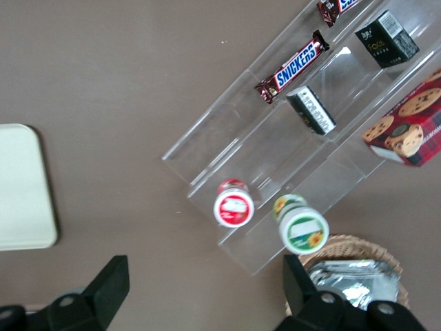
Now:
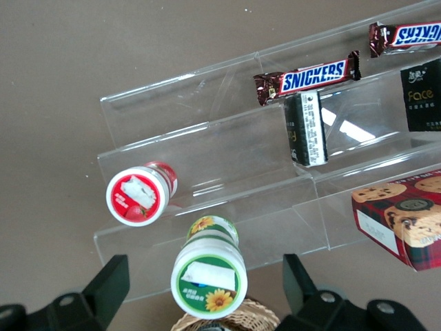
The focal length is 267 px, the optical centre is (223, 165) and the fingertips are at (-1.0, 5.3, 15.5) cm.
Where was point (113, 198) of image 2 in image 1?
[222, 217]
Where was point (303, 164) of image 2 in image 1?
[321, 134]
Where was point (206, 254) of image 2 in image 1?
[295, 219]
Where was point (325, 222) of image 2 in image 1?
[354, 162]
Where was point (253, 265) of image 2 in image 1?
[323, 211]
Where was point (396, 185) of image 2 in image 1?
[387, 117]
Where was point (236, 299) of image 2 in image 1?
[324, 233]
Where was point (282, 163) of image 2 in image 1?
[306, 135]
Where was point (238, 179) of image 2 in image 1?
[283, 163]
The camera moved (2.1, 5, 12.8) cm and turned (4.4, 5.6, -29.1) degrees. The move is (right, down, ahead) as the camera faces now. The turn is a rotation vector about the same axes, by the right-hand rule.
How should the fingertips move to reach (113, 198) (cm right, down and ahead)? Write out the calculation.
Match in image 1: (222, 217)
Lens distortion: small
Corrected for the turn = (222, 217) rotated by (-4.4, -5.6, 29.1) degrees = (166, 225)
Shift in x = 166 - 113 = 53 px
Pixels from centre = 166 - 223 = -57 px
Depth = (focal length × move right - pixels from centre × move ahead) / shift = (267 × 2.1 - (-57) × 12.8) / 53 = (560.7 - (-729.6)) / 53 = 1290.3 / 53 = 24.3 cm
Right of the camera = (x - centre x) × depth / focal length = (113 - 223) × 24.3 / 267 = -10.0 cm
Down from the camera = (y - centre y) × depth / focal length = (198 - 165) × 24.3 / 267 = 3.0 cm
Offset = (right, down, depth) - fingertips = (-10.0, 3.0, 24.3) - (-1.0, 5.3, 15.5) = (-9.0, -2.3, 8.8) cm
Between the fingers? no
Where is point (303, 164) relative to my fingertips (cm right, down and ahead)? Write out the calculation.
Match in image 1: (321, 134)
Lens distortion: small
Corrected for the turn = (321, 134) rotated by (-4.4, -5.6, 29.1) degrees = (291, 198)
Shift in y = 198 - 164 = 34 px
Pixels from centre = 198 - 165 = 33 px
Depth = (focal length × move down - pixels from centre × move ahead) / shift = (267 × 5 - 33 × 12.8) / 34 = (1335 - 422.4) / 34 = 912.6 / 34 = 26.8 cm
Right of the camera = (x - centre x) × depth / focal length = (303 - 223) × 26.8 / 267 = 8.0 cm
Down from the camera = (y - centre y) × depth / focal length = (164 - 165) × 26.8 / 267 = -0.1 cm
Offset = (right, down, depth) - fingertips = (8.0, -0.1, 26.8) - (-1.0, 5.3, 15.5) = (9.0, -5.4, 11.3) cm
Between the fingers? no
